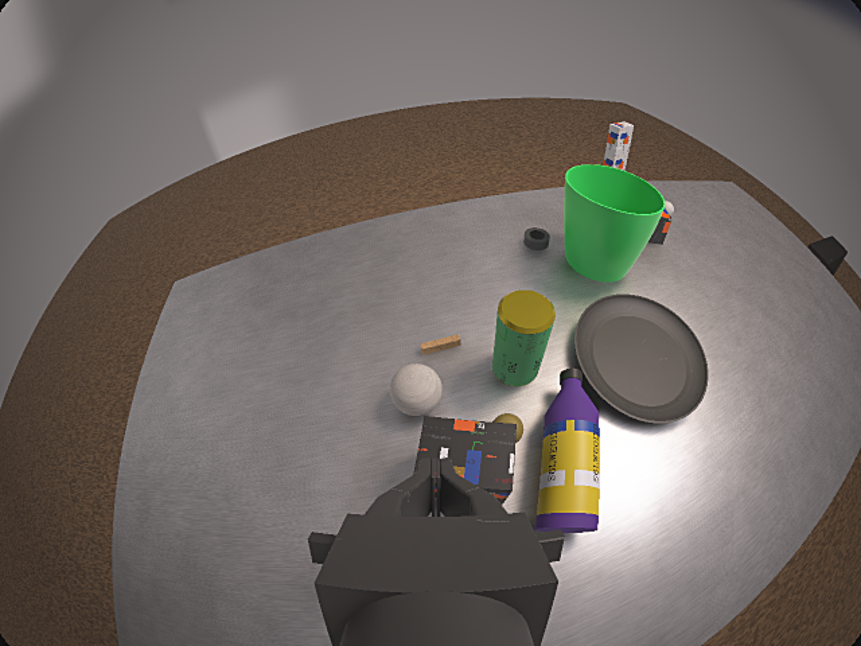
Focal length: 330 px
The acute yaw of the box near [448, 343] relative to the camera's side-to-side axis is 14°.
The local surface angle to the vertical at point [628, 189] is 5°.
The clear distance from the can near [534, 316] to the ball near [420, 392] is 75 mm.
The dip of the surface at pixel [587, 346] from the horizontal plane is 21°.
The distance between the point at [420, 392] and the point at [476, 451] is 108 mm.
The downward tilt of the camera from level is 50°.
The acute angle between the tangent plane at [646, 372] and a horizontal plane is 0°.
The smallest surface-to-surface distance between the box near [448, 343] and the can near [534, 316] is 53 mm.
